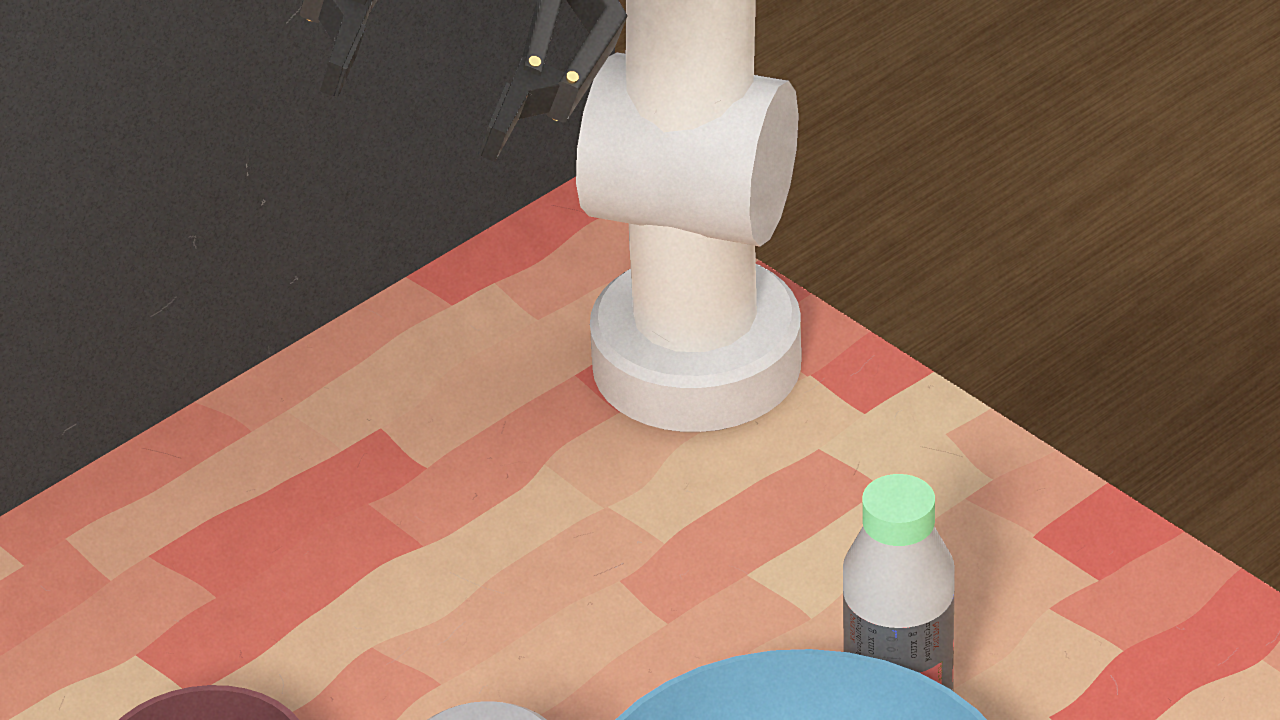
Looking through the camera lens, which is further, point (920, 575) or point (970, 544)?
point (970, 544)

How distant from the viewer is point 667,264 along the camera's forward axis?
1.901 m

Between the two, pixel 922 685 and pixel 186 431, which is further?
pixel 186 431

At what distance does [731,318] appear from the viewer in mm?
1926

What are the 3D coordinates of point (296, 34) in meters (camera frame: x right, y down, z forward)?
(-0.158, -0.149, 1.903)

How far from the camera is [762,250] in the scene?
3554 millimetres

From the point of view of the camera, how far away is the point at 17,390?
188.5 cm

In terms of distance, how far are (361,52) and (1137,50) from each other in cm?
190.7

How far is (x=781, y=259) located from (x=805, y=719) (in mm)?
1814

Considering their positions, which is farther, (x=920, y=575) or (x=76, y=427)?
(x=76, y=427)

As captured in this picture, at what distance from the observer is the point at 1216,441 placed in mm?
3344

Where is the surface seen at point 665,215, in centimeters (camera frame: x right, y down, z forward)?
(1.2, -6.5, 187.3)

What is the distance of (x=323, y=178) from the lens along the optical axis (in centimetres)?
196.3

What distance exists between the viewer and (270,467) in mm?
1935

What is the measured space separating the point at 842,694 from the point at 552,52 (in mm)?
434

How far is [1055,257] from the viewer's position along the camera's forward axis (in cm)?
353.1

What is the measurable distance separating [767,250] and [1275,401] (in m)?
0.462
